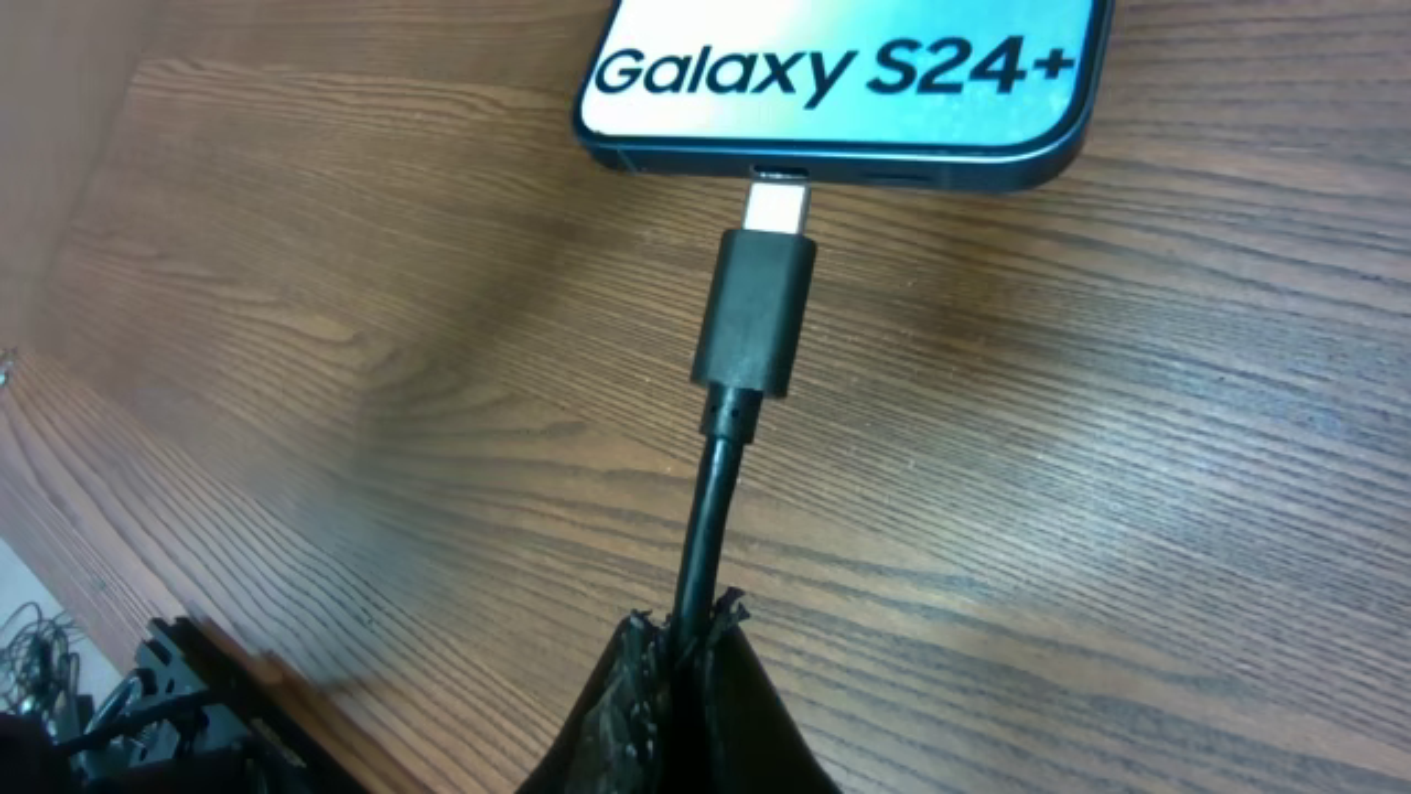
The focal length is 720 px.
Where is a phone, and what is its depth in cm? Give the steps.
Location: (865, 91)
Edges: (578, 95), (1094, 95)
Span in the image = 1094 - 578 = 516 px
Actual span ~ 7.5 cm
Depth = focal length * actual span / span in the image = 720 * 7.5 / 516 = 10.5 cm
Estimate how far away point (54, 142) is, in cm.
64.0
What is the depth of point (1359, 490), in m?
0.202
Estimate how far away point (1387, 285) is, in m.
0.209
